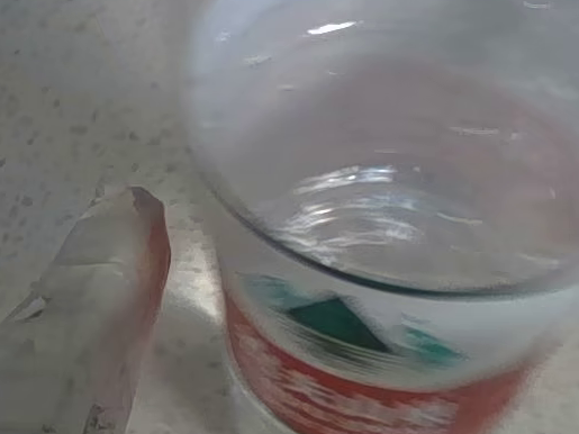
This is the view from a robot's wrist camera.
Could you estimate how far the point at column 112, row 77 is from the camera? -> Approximately 21.9 centimeters.
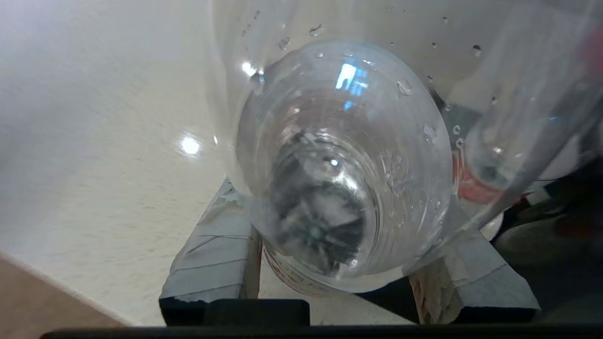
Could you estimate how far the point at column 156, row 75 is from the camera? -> Approximately 39.7 centimeters.
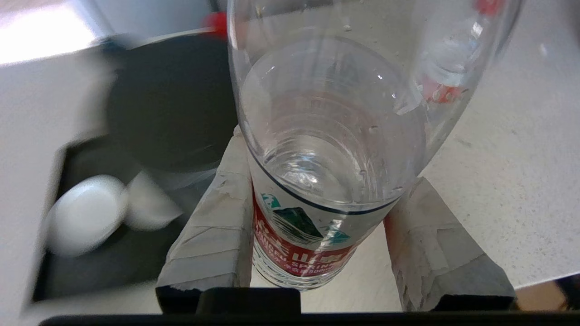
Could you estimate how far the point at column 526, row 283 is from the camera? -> Approximately 34.1 centimeters.
